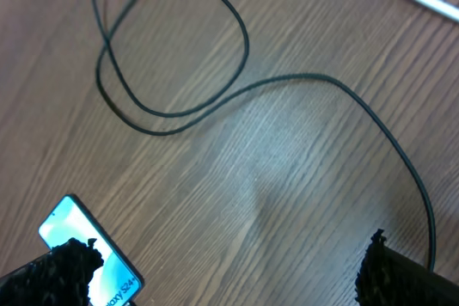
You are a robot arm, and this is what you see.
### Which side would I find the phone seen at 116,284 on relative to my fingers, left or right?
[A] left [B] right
[A]

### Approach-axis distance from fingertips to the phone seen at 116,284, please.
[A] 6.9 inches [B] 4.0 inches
[A]

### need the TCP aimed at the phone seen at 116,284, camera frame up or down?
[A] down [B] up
[A]

